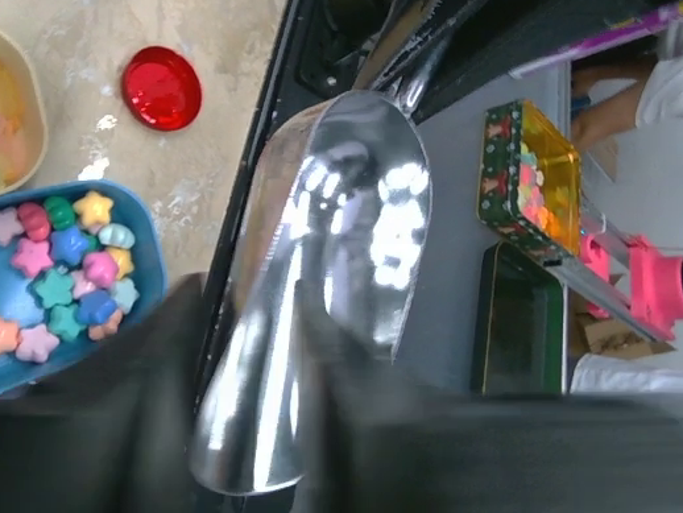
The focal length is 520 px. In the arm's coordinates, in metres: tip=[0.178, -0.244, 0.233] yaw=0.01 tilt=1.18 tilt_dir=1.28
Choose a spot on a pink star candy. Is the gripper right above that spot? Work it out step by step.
Pink star candy: at (37, 344)
Spot straight below the gripper: (56, 307)
Error right in the image ≈ -0.009 m
Error up in the image ≈ -0.021 m
Image right, in the arm's axes = (cos(yaw), sin(yaw)) = (cos(0.01), sin(0.01)) = (1.000, 0.010)
Image up, in the arm's axes = (-sin(yaw), cos(yaw)) = (-0.010, 1.000)
Move = error right * image right + error up * image up = -0.009 * (1.000, 0.010) + (-0.021) * (-0.010, 1.000) = (-0.009, -0.021) m
Goal = tip + move = (0.178, -0.244) + (-0.009, -0.021) = (0.169, -0.265) m
Distance to move = sqrt((-0.009)^2 + (-0.021)^2) = 0.023 m
Lined up (within 0.02 m)? 0.023 >= 0.02, so no
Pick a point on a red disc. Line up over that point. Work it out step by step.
Red disc: at (160, 85)
Spot straight below the gripper: (56, 307)
Error right in the image ≈ 0.063 m
Error up in the image ≈ 0.171 m
Image right, in the arm's axes = (cos(yaw), sin(yaw)) = (cos(0.01), sin(0.01)) = (1.000, 0.010)
Image up, in the arm's axes = (-sin(yaw), cos(yaw)) = (-0.010, 1.000)
Move = error right * image right + error up * image up = 0.063 * (1.000, 0.010) + 0.171 * (-0.010, 1.000) = (0.061, 0.172) m
Goal = tip + move = (0.178, -0.244) + (0.061, 0.172) = (0.239, -0.072) m
Distance to move = sqrt(0.061^2 + 0.172^2) = 0.182 m
Lined up to begin with (within 0.02 m)? 0.182 >= 0.02, so no
